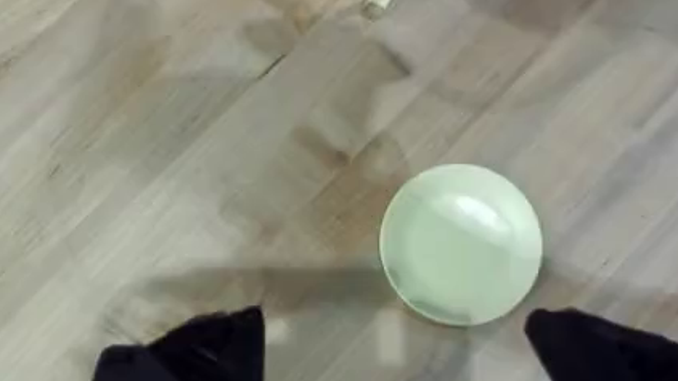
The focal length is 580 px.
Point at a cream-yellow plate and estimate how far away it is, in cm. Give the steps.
Location: (463, 235)
Endpoints: (402, 186), (518, 302)
Apparent size = √((518 - 402)² + (302 - 186)²) = 164 px
Actual size ≈ 11.5 cm
Depth = focal length × actual size / apparent size = 580 × 11.5 / 164 = 40.7 cm
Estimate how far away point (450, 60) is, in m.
0.433
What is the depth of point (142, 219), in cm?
41.8
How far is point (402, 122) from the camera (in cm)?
42.8
